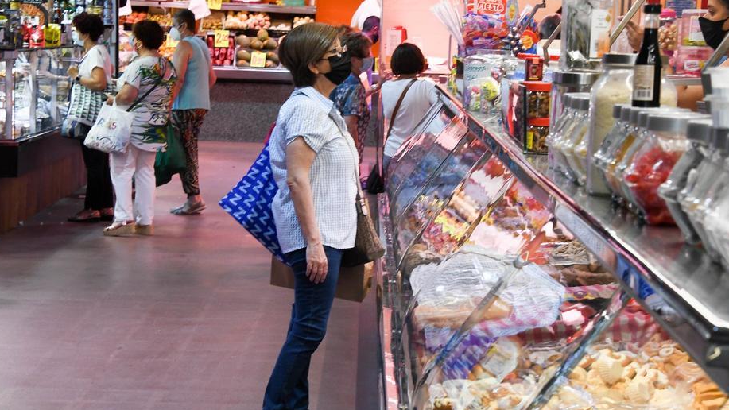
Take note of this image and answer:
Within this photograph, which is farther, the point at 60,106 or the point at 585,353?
the point at 60,106

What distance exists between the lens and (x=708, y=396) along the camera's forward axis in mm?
2135

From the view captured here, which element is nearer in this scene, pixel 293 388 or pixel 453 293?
pixel 453 293

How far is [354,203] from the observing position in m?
4.09

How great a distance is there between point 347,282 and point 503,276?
3.97 ft

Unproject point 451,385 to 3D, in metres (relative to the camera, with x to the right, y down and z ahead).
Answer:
(0.24, 0.50, 2.99)

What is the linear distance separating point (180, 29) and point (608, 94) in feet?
25.0

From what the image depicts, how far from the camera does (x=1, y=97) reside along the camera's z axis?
816cm

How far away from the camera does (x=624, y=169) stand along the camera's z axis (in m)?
2.00

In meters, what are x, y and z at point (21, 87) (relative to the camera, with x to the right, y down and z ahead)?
(-2.74, -0.94, 8.73)

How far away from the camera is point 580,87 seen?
2.96 meters

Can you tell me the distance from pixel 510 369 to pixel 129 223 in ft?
20.5

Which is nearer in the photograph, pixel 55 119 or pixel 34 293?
pixel 34 293

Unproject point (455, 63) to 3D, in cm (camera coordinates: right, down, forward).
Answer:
(57, -88, 683)

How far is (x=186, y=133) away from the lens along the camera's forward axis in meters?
9.66

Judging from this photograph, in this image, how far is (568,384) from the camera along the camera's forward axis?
243 centimetres

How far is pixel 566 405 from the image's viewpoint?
2.43 metres

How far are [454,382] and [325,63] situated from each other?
1468mm

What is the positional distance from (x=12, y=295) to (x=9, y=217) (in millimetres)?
2232

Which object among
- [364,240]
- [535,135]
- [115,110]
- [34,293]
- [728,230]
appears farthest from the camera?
[115,110]

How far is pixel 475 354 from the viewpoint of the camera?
302cm

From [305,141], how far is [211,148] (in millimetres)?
10715

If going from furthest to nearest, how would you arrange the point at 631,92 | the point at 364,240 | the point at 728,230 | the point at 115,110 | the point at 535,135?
the point at 115,110 > the point at 364,240 > the point at 535,135 > the point at 631,92 > the point at 728,230
